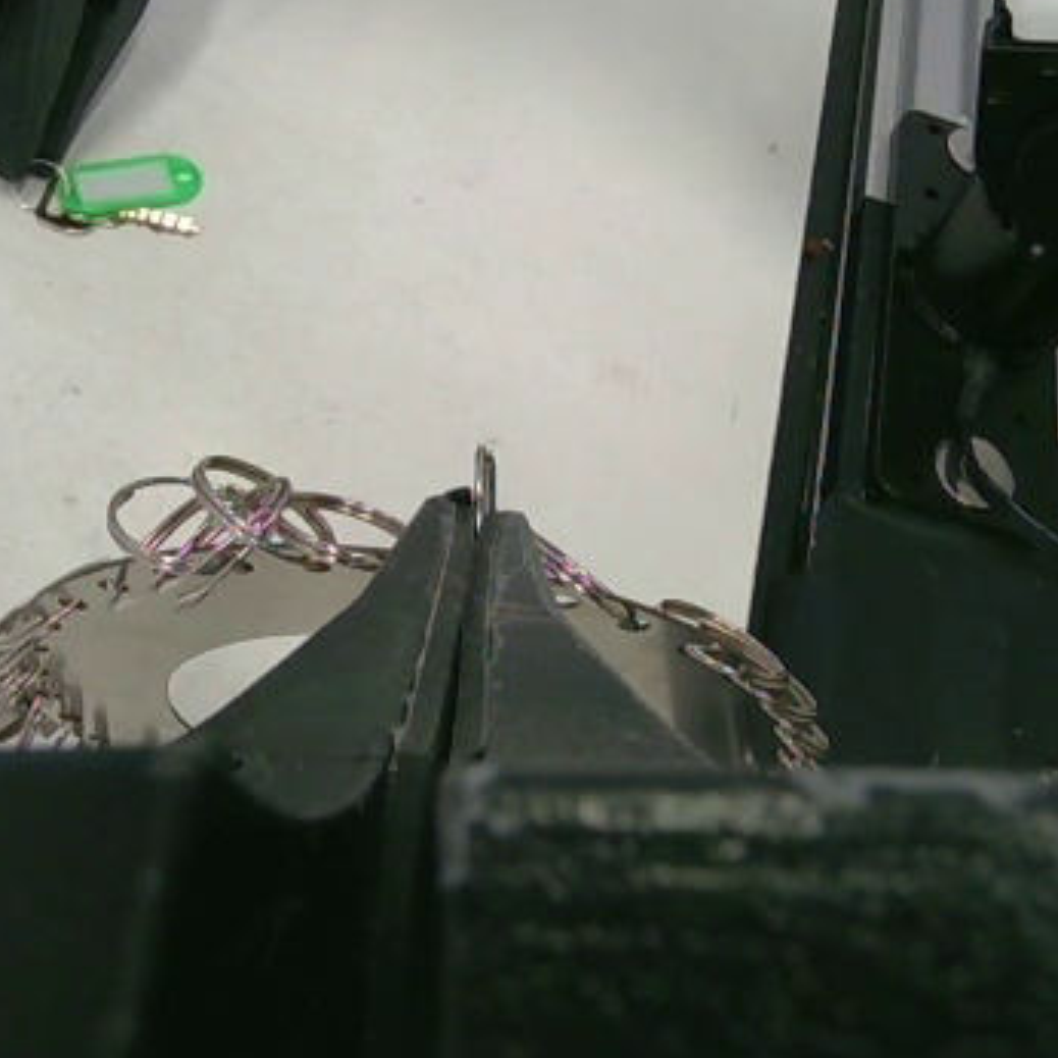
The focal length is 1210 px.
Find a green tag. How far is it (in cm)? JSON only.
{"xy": [151, 181], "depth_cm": 41.5}
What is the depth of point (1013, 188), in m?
0.375
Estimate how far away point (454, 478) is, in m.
0.382
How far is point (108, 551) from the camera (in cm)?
34.4
